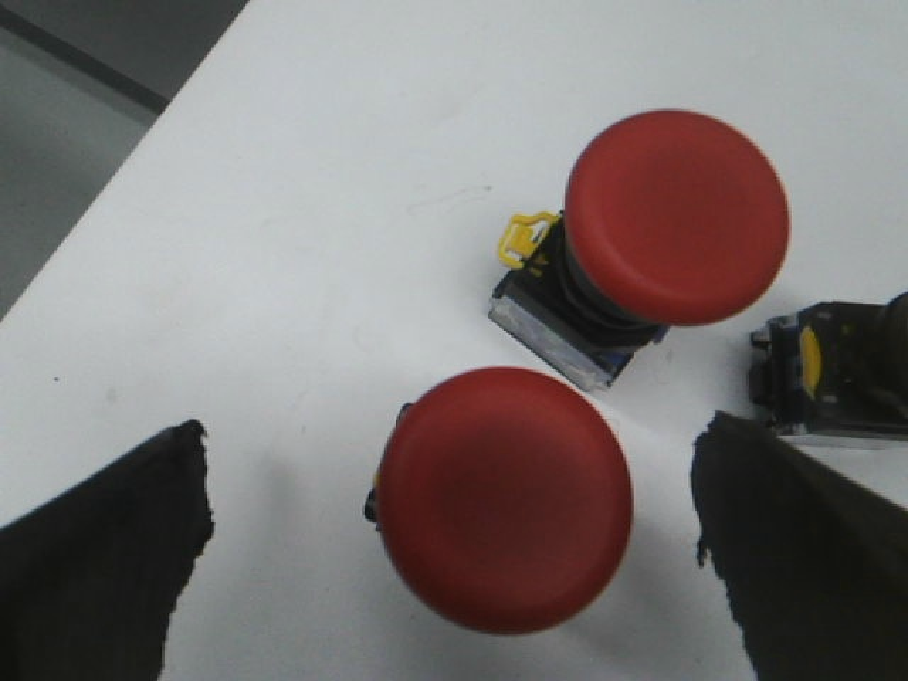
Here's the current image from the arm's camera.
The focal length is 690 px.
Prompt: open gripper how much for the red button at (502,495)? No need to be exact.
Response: Around 4 centimetres, I'd say.

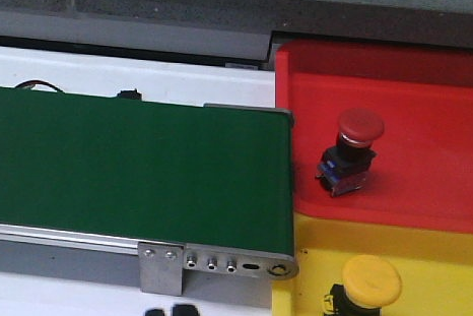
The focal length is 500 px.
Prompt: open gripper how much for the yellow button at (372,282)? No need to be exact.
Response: Around 4 centimetres, I'd say.

